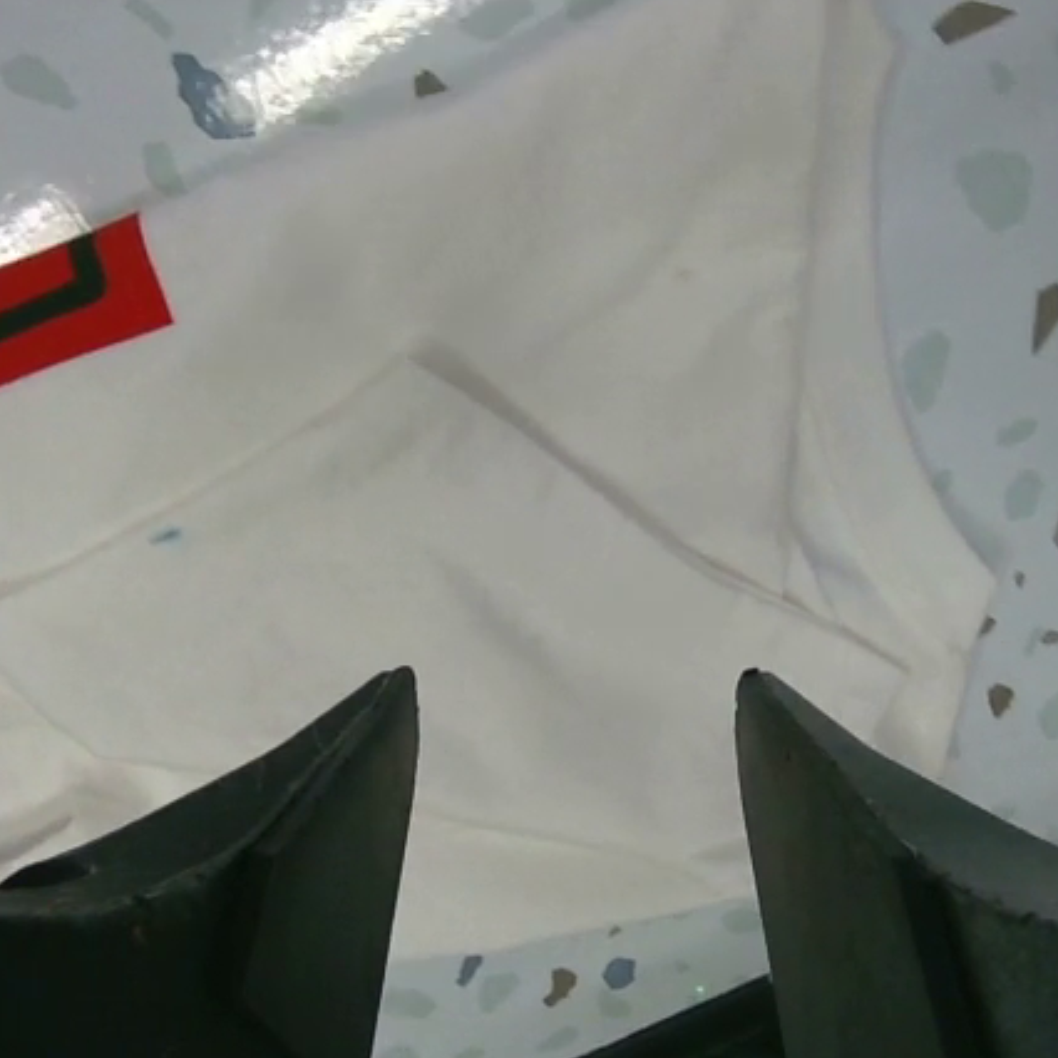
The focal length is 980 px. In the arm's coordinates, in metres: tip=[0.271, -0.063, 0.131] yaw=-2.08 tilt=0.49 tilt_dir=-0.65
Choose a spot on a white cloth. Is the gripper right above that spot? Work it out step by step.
White cloth: pixel (483, 418)
Going straight down, the gripper lands at: (545, 463)
Gap right in the picture ≈ -0.016 m
Gap up in the picture ≈ 0.013 m
Picture right, in the arm's axes = (cos(yaw), sin(yaw)) = (cos(-2.08), sin(-2.08)) = (-0.487, -0.873)
Picture up, in the arm's axes = (-sin(yaw), cos(yaw)) = (0.873, -0.487)
Move = gap right * picture right + gap up * picture up = -0.016 * (-0.487, -0.873) + 0.013 * (0.873, -0.487) = (0.019, 0.008) m
Target = tip + move = (0.271, -0.063) + (0.019, 0.008) = (0.290, -0.055) m
Distance to move = sqrt(0.019^2 + 0.008^2) = 0.021 m
Lined up (within 0.02 m)? 0.021 >= 0.02, so no
